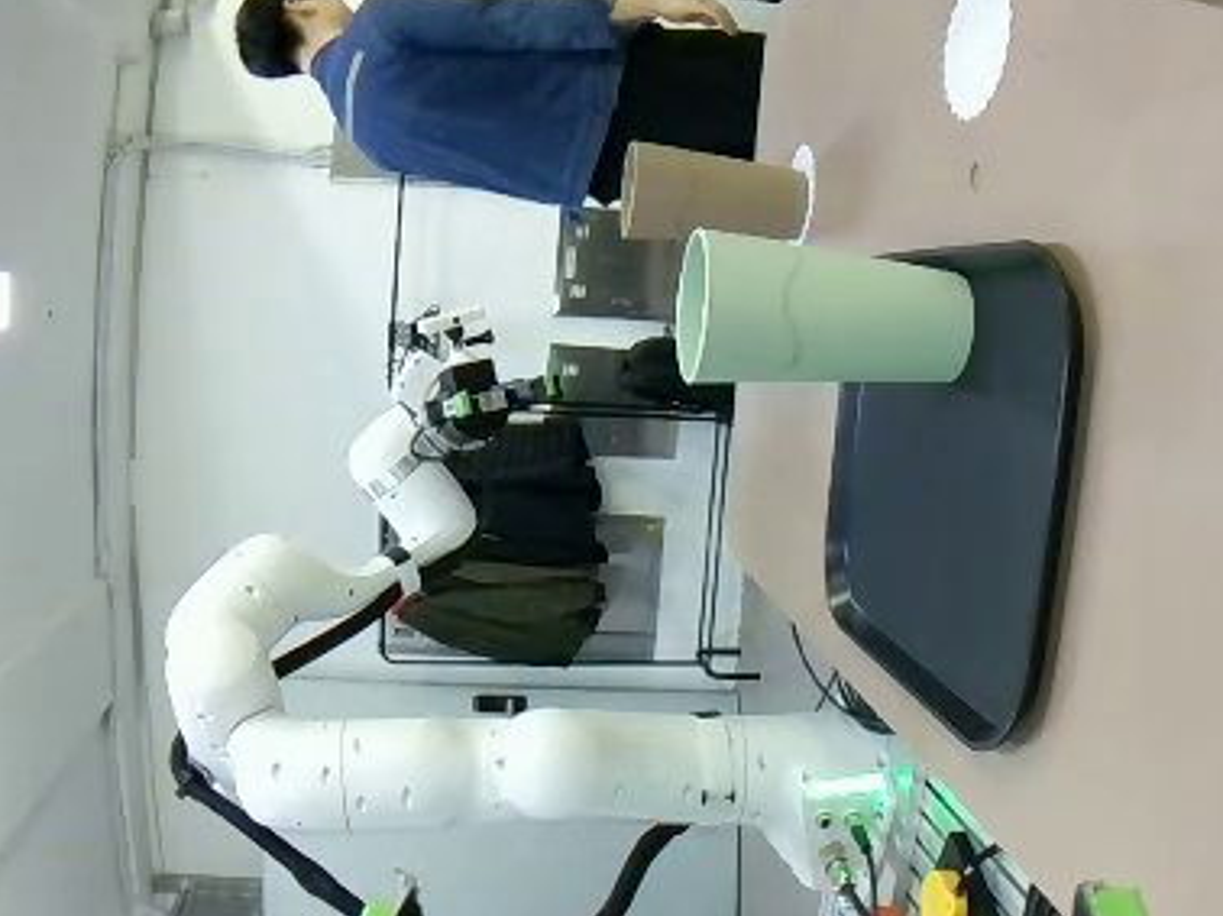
1. Can you estimate how wide the mint cup at (774, 312) actually is (centimeters)? Round it. Tell me briefly.
Looks like 7 cm.
2. How long would the mint cup at (774, 312) be if I held it up to a ruler (centimeters)? Round it. Tell me briefly.
Roughly 17 cm.
